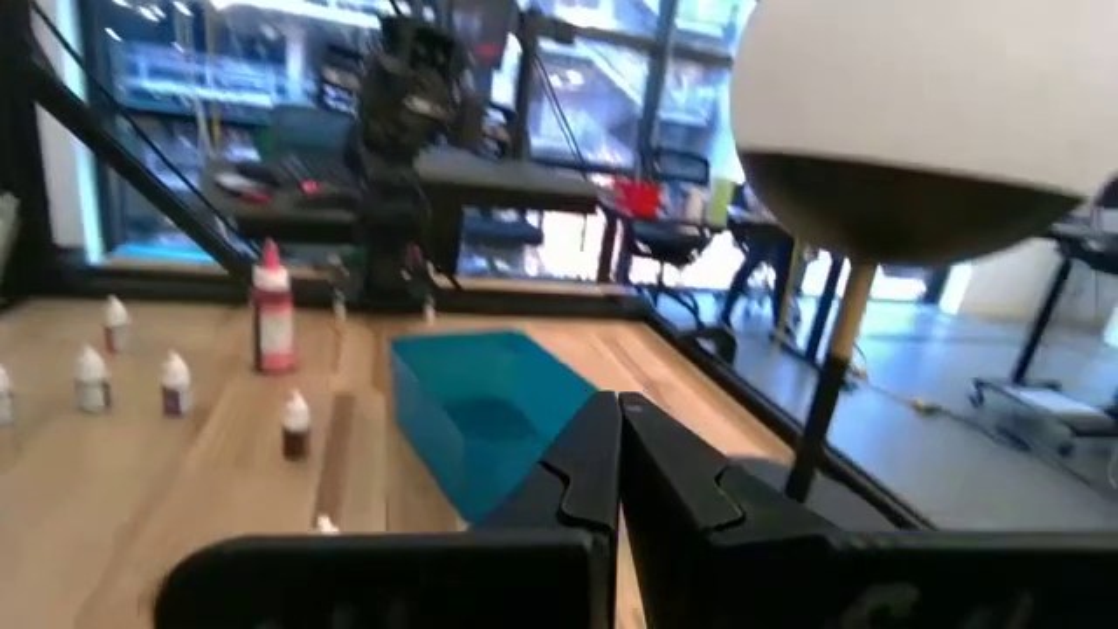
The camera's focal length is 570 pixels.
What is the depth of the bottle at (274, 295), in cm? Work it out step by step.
Actual span: about 11.9 cm
Opposite edges: (274, 241), (274, 373)
Span in the image = 373 - 241 = 132 px
Distance from the camera = focal length * actual span / span in the image = 570 * 11.9 / 132 = 51.4 cm
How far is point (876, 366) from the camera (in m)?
3.317
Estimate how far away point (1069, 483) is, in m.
2.332
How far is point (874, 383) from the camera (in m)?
3.089
